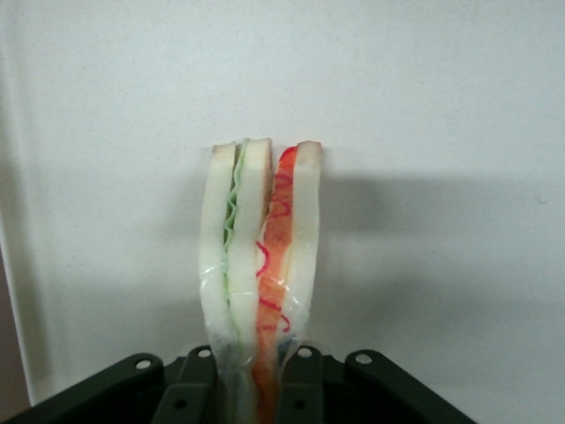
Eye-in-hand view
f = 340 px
What depth would a depth sensor at the camera report for the sandwich seen at (260, 256), in mm? Roughly is fine.
Looks like 125 mm.
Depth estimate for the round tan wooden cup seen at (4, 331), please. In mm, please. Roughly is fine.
I'd need a view that shows the round tan wooden cup, and this one doesn't.
